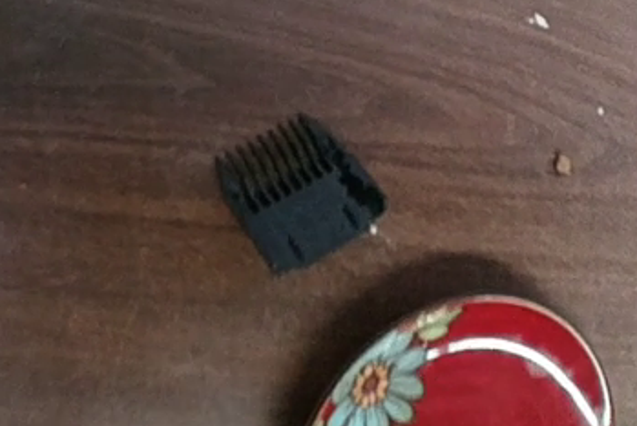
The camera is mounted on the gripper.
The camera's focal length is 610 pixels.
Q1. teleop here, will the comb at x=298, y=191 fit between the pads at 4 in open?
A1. yes

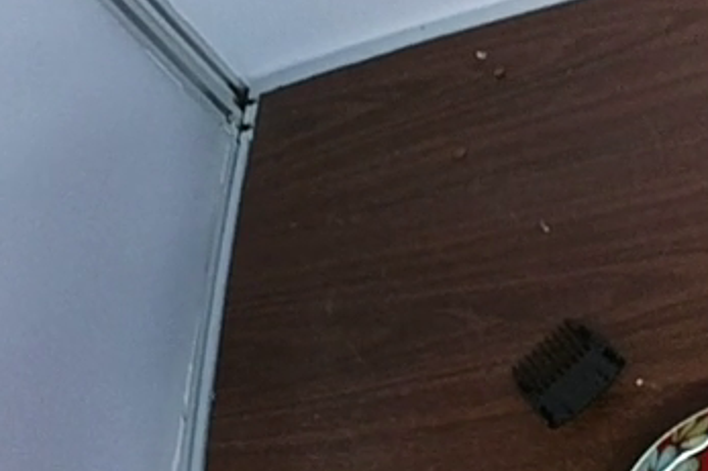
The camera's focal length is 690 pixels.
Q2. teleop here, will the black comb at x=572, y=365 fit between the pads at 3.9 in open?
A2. yes

